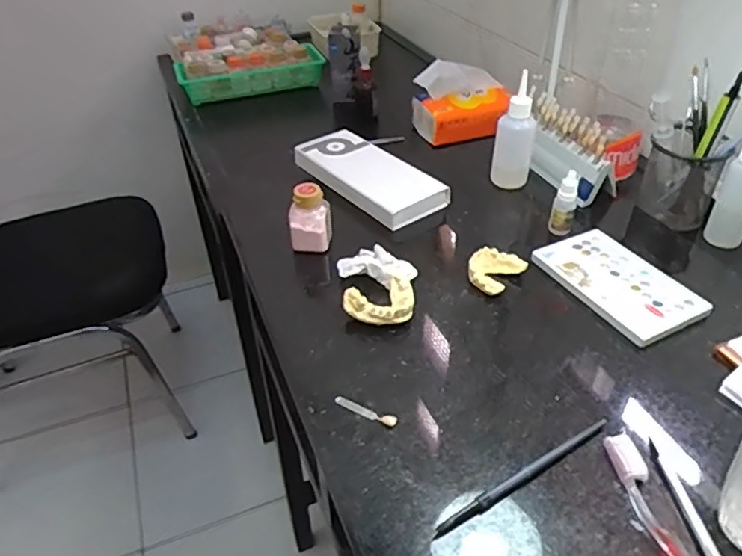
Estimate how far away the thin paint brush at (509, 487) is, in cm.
42.9
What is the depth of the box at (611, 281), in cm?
60.0
